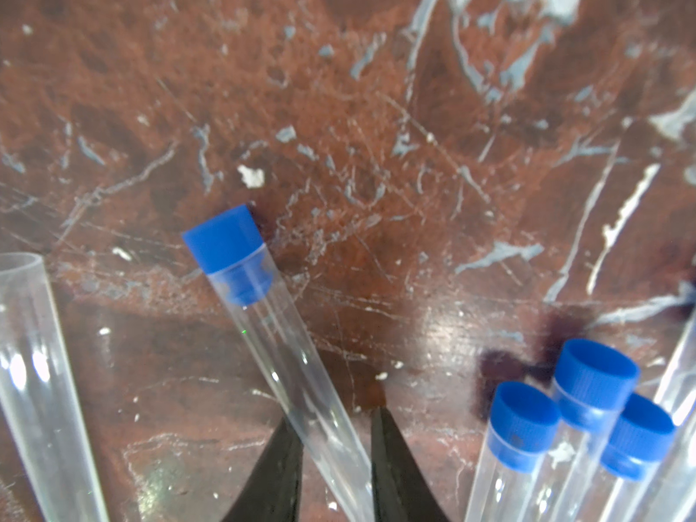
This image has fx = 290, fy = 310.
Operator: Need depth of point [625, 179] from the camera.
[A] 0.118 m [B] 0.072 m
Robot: B
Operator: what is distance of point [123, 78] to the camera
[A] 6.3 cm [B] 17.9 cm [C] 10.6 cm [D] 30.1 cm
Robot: A
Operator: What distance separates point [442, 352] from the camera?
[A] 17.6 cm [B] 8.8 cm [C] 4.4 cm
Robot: B
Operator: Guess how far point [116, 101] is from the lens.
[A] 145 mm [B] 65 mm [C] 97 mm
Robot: B
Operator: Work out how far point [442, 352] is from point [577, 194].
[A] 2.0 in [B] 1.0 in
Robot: A
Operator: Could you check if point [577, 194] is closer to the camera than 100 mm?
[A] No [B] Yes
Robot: B
